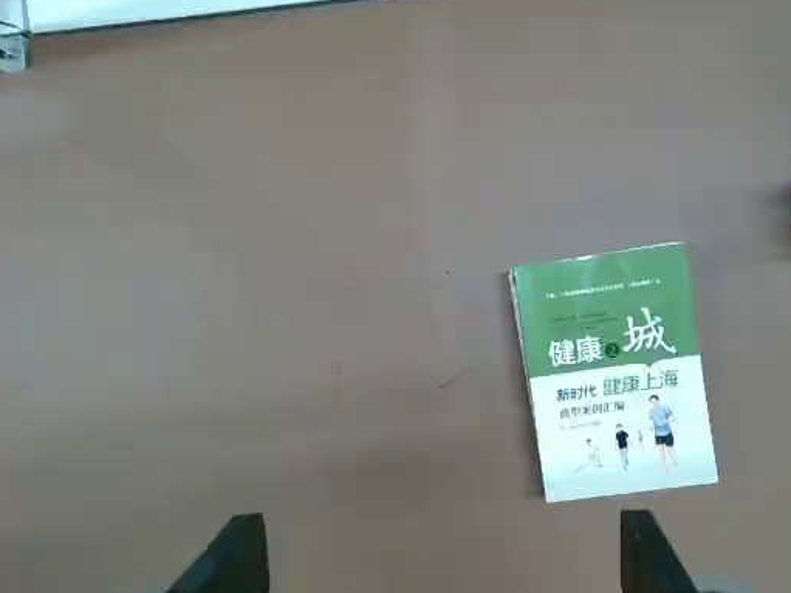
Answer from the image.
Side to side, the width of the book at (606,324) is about 0.173 m.
